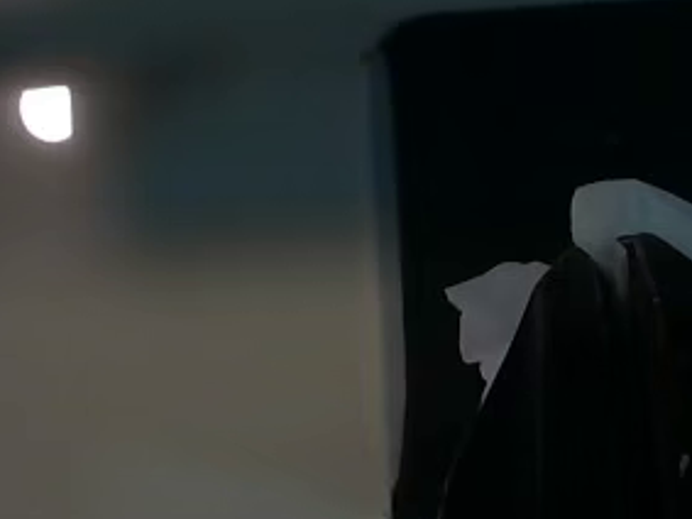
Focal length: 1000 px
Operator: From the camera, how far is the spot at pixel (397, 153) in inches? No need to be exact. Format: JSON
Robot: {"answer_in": 27}
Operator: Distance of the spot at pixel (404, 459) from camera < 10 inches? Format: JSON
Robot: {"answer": false}
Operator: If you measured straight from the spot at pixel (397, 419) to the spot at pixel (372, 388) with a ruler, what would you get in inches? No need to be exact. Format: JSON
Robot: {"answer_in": 1}
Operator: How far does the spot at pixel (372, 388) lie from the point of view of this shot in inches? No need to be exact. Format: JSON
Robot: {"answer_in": 27}
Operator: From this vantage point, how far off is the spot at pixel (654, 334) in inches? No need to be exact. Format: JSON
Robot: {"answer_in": 3}
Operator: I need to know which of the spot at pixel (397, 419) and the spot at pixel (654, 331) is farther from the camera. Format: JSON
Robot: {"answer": "spot at pixel (397, 419)"}
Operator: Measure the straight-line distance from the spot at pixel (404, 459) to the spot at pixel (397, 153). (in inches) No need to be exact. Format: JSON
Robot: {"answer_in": 8}
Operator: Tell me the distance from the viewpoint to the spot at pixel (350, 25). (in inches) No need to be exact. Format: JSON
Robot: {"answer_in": 27}
